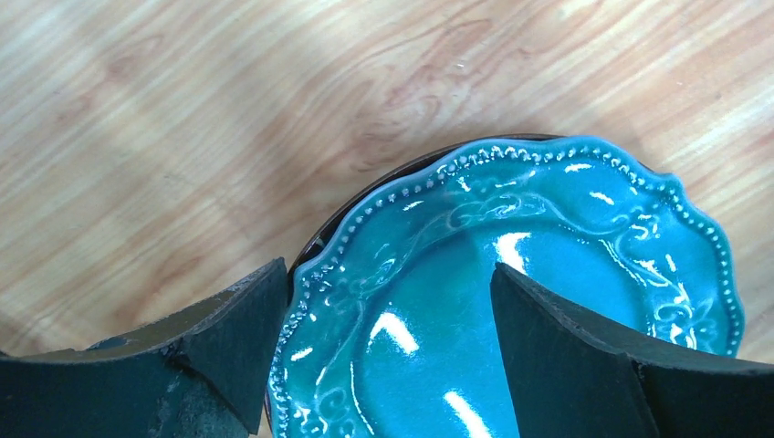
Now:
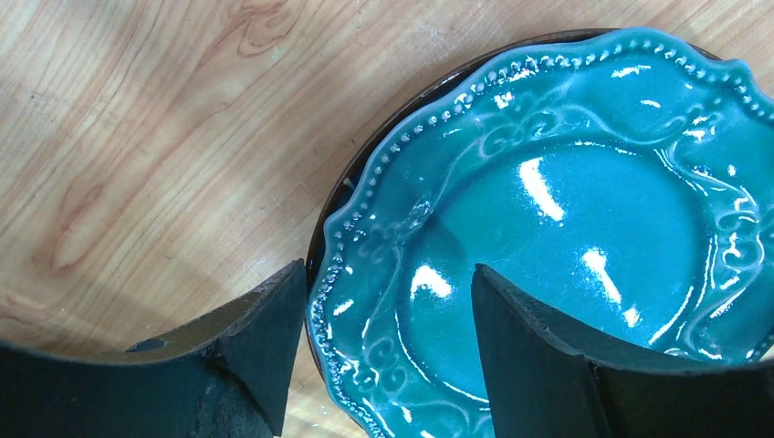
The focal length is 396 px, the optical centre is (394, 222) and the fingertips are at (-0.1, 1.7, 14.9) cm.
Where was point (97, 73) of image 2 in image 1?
[226, 166]
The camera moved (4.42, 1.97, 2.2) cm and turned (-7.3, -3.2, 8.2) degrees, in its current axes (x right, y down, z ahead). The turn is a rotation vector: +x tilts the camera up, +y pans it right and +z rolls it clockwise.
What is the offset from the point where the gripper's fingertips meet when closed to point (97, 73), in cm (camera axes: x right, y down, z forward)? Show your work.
Match in image 1: (226, 166)
Lens distortion: small
With the camera's turn undone = (226, 166) rotated by (7.3, 3.2, -8.2) degrees = (238, 139)
Parallax in x = 238 - 97 = 141 px
Pixels from centre = 238 - 394 = -156 px
Depth = (focal length * move right - pixels from centre * move ahead) / parallax = (396 * 4.42 - (-156) * 2.2) / 141 = (1750.32 - (-343.2)) / 141 = 2093.52 / 141 = 14.8 cm
Right of the camera: about -11.3 cm
Down from the camera: about -5.7 cm
From the fingertips = (right, down, depth) - fingertips = (-11.3, -5.7, 14.8) - (-0.1, 1.7, 14.9) = (-11.2, -7.4, -0.1) cm
Between the fingers? no
